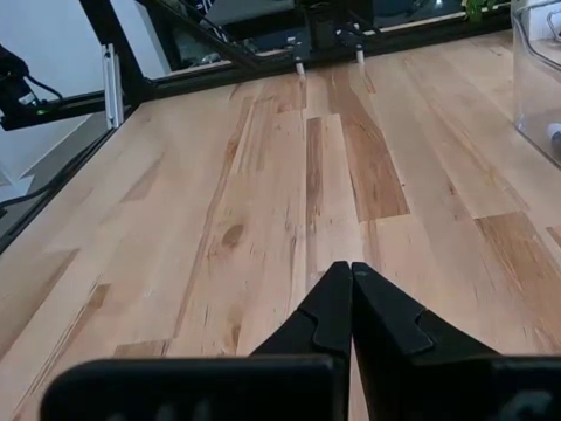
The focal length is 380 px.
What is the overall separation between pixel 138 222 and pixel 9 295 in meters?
0.12

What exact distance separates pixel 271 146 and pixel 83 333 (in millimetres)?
279

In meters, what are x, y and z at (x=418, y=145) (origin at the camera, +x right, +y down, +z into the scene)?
(0.144, -0.068, 0.389)

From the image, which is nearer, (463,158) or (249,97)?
(463,158)

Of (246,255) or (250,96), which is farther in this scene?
(250,96)

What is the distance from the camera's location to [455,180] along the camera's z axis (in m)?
0.33

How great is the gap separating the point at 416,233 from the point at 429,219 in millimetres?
19

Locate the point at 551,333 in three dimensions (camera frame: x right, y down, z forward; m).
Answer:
(0.150, 0.068, 0.199)

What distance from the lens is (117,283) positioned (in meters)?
0.33

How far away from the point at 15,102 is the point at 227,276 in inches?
25.63

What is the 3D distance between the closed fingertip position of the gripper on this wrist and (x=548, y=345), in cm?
16.2

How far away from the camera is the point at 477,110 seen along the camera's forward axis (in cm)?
41.9

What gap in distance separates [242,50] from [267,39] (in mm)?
265

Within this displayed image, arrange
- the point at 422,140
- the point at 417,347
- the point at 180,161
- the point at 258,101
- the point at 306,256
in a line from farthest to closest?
the point at 258,101
the point at 180,161
the point at 422,140
the point at 306,256
the point at 417,347

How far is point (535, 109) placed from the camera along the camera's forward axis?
1.165ft

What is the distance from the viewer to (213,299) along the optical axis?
0.936 ft

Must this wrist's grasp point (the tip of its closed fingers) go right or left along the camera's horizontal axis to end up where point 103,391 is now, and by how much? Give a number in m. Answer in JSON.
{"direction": "left", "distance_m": 0.036}

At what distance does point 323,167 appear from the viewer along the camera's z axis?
0.40m

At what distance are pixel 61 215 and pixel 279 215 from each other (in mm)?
266

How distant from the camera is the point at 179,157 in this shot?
507 mm

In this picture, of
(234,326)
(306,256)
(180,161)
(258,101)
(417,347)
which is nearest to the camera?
(417,347)

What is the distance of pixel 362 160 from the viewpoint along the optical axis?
392mm

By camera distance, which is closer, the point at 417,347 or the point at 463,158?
the point at 417,347

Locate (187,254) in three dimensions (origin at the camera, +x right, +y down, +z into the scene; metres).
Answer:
(-0.079, 0.038, 0.336)

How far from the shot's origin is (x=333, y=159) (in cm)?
40.8

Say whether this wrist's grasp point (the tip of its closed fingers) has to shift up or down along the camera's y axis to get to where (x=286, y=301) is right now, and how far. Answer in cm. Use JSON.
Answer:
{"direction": "down", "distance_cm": 4.4}

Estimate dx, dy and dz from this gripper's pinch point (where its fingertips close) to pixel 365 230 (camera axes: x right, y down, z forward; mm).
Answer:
(49, -2, 197)
